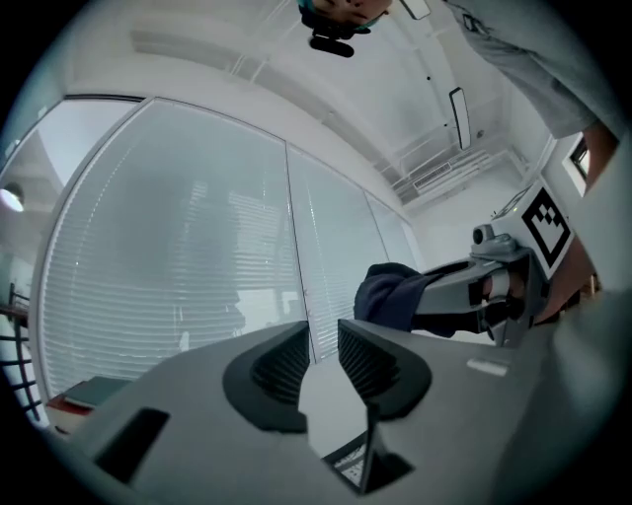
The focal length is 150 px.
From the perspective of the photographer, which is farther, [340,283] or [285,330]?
[340,283]

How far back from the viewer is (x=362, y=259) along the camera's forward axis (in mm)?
1116

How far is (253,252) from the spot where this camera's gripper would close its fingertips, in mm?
558

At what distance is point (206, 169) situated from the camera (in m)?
0.57

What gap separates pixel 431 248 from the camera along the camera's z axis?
271.1 cm

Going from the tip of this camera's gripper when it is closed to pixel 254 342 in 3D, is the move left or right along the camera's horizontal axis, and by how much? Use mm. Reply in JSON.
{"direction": "left", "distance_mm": 43}

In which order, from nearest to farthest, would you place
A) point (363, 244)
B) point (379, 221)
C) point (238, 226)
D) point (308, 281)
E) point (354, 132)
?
point (238, 226) < point (308, 281) < point (363, 244) < point (379, 221) < point (354, 132)

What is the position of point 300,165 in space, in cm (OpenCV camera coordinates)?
(-13.3, -66.8, 107.9)

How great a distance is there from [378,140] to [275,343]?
3.15 m

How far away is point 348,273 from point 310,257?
0.987ft

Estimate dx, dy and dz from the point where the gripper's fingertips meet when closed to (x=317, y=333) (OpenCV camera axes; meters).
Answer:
(-0.008, 0.336, 0.521)

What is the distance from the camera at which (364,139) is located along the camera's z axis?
7.234 ft

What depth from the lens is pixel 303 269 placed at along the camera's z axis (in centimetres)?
72.6

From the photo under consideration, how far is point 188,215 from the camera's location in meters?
0.46

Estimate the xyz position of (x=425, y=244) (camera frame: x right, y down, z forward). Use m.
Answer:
(2.316, -0.118, 2.801)

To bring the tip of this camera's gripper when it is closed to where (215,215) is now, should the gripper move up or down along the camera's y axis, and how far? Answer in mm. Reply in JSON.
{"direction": "up", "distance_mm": 195}

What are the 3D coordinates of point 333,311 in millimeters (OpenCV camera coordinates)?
(83, 324, 744)

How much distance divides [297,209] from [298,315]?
582 mm

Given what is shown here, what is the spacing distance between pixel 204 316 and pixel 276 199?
0.64 metres

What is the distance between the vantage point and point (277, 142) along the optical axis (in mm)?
1011

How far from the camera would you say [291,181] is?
927mm

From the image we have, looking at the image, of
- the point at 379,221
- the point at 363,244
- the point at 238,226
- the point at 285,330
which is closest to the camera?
the point at 285,330

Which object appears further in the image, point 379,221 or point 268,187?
point 379,221

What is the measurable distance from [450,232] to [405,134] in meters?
2.14

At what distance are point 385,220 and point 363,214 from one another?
58.6 centimetres

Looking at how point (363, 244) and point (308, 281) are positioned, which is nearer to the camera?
point (308, 281)

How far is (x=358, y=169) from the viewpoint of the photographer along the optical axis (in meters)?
1.99
